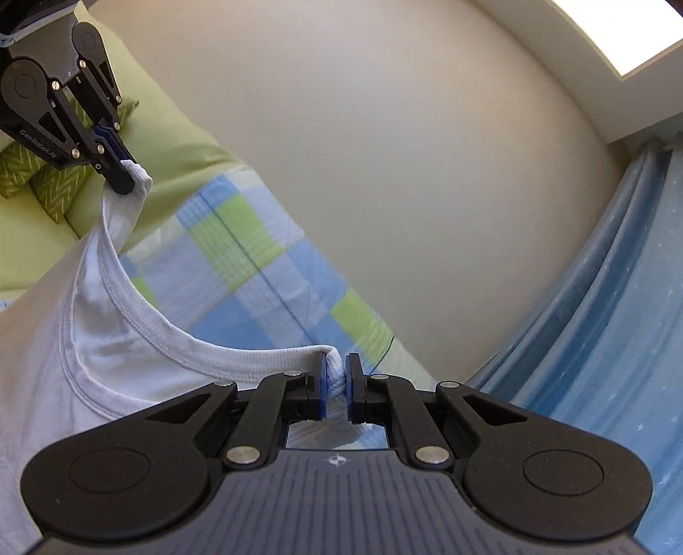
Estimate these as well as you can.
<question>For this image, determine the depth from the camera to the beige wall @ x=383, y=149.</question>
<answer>The camera is 952 millimetres from the beige wall @ x=383, y=149.</answer>
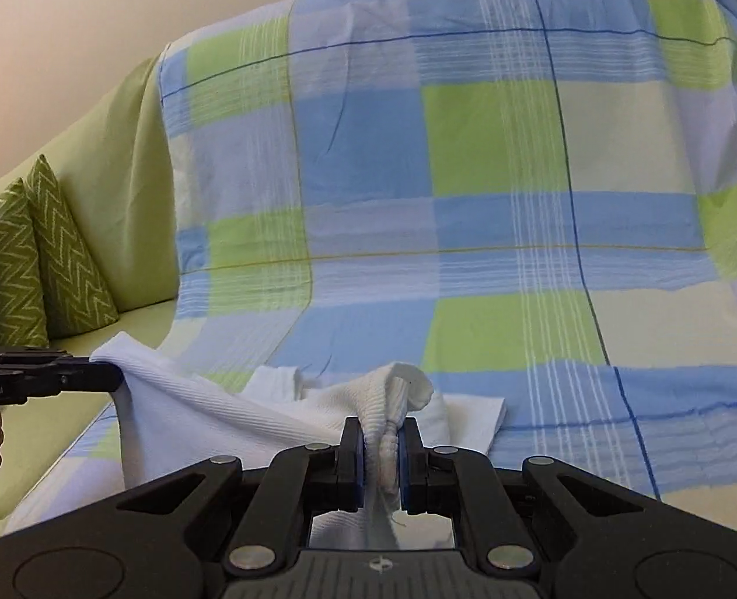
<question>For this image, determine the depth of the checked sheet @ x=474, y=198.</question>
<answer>The camera is 531 millimetres from the checked sheet @ x=474, y=198.</answer>
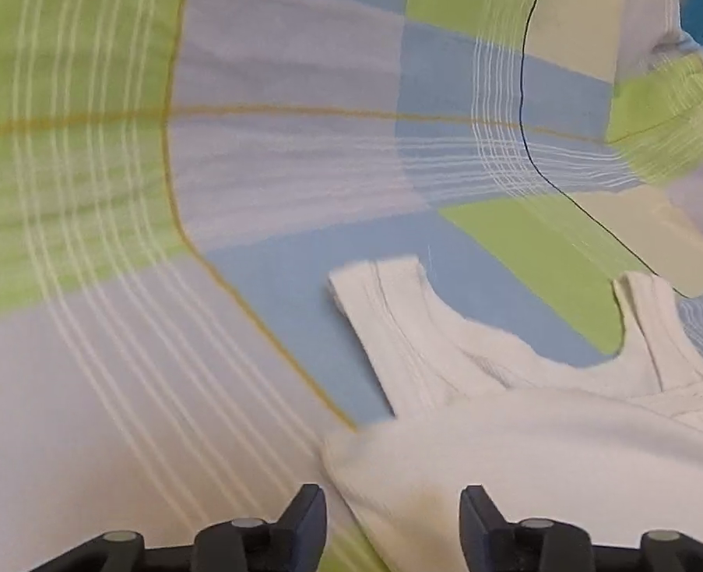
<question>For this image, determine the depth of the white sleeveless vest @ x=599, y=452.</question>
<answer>The camera is 226 millimetres from the white sleeveless vest @ x=599, y=452.</answer>
